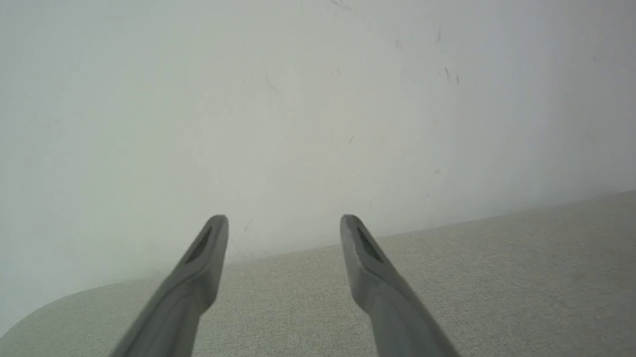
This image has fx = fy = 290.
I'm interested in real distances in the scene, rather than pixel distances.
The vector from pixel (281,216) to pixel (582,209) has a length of 42.0 centimeters.
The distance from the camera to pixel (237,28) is 35.8 centimeters.
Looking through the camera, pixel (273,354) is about 24.4 centimeters away.
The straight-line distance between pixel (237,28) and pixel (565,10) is 50.8 centimeters.
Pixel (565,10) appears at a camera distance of 46.2 centimeters.
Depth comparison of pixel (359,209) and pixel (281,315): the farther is pixel (359,209).
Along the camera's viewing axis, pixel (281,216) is 46.5 centimeters out.
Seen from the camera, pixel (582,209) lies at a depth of 39.9 centimeters.
